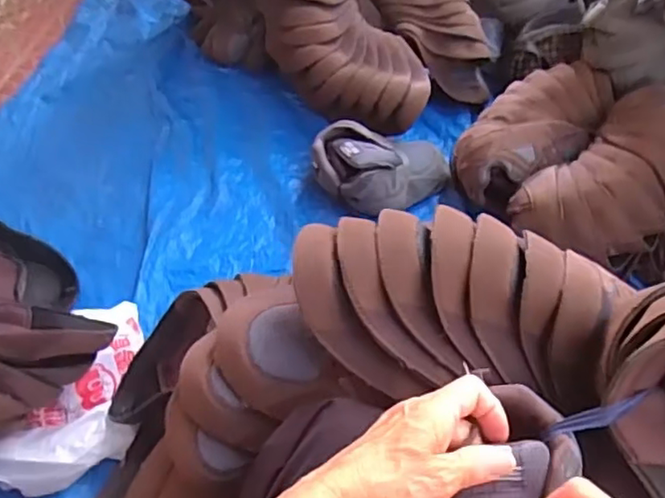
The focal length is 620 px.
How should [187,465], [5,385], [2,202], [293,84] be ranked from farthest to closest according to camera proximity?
[293,84]
[2,202]
[5,385]
[187,465]

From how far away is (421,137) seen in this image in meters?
1.212

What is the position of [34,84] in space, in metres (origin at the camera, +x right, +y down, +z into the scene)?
(-0.620, -0.344, 1.340)

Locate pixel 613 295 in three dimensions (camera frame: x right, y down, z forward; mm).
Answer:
(247, 41, 529)

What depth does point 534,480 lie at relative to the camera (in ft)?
1.151

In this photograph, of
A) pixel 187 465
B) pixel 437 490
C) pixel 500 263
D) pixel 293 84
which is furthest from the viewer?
pixel 293 84

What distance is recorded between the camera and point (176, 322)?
0.843 metres

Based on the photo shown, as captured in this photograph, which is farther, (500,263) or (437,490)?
(500,263)

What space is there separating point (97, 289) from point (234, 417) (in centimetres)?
55.6

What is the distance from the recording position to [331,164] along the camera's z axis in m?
1.045

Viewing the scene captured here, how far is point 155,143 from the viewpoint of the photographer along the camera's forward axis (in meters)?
1.214

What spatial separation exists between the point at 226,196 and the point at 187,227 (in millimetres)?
97

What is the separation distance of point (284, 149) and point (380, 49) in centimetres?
26.1

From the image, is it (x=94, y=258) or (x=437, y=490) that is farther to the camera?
(x=94, y=258)

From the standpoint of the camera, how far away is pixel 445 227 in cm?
47.1

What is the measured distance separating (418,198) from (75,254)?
582 mm

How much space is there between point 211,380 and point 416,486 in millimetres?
247

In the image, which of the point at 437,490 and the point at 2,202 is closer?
the point at 437,490

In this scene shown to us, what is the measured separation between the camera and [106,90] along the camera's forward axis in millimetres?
1305

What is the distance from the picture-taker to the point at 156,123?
124.2 cm

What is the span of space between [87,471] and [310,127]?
72.0cm

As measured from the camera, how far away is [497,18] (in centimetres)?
127.7

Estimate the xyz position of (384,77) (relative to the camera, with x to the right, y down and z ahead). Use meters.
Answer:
(0.094, -0.308, 1.106)
